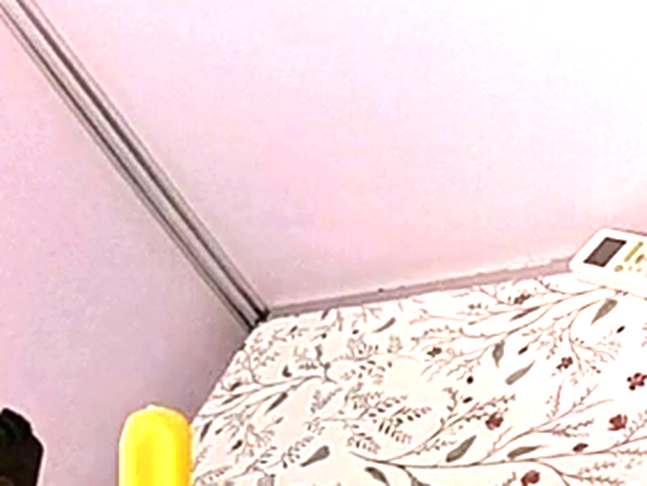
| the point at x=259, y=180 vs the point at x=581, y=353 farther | The point at x=259, y=180 |
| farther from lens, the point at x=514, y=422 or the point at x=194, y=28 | The point at x=194, y=28 |
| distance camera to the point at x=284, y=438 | 73.2cm |
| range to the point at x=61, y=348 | 81.0cm |
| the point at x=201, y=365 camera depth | 94.8cm |
